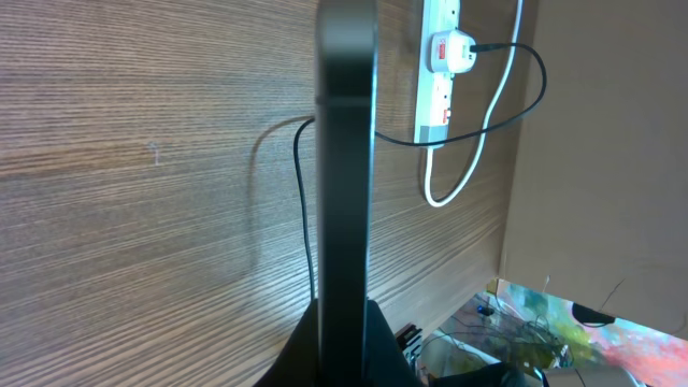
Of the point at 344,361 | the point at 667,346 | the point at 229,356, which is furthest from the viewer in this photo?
the point at 667,346

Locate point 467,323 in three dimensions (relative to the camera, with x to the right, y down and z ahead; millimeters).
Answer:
(771, 811, 2190)

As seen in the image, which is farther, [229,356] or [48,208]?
[229,356]

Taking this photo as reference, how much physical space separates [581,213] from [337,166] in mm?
822

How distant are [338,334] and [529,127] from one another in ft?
2.678

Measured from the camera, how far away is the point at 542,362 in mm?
1914

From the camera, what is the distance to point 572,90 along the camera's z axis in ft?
2.254

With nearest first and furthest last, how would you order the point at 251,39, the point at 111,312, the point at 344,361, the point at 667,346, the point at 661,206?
the point at 344,361 < the point at 111,312 < the point at 251,39 < the point at 661,206 < the point at 667,346

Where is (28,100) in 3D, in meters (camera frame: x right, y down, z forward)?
(-0.186, -0.055, 0.202)

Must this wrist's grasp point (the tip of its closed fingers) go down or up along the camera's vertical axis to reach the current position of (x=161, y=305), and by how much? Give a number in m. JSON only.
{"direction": "down", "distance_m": 0.057}

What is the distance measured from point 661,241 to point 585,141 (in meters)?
0.225

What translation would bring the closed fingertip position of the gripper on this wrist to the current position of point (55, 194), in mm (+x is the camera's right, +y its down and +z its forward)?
(-184, -34, 124)

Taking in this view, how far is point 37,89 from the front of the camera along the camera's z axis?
0.670ft

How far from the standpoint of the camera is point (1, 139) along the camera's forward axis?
0.650 ft

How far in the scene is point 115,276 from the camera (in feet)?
0.831

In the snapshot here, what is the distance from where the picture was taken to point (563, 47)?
2.244 ft

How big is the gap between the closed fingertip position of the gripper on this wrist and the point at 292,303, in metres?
0.310

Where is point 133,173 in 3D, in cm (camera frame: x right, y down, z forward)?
(-15.1, -1.5, 24.8)

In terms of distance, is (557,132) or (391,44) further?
(557,132)

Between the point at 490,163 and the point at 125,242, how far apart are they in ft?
2.090

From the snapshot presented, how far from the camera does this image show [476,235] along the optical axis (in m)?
0.720

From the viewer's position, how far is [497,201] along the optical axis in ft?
2.486

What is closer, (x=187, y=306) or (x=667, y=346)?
(x=187, y=306)

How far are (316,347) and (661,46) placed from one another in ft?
2.633

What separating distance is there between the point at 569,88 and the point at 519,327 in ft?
6.194

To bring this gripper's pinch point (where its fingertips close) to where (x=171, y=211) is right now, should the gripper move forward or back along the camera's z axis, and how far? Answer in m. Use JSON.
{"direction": "forward", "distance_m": 0.177}

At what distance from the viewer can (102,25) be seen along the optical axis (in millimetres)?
220
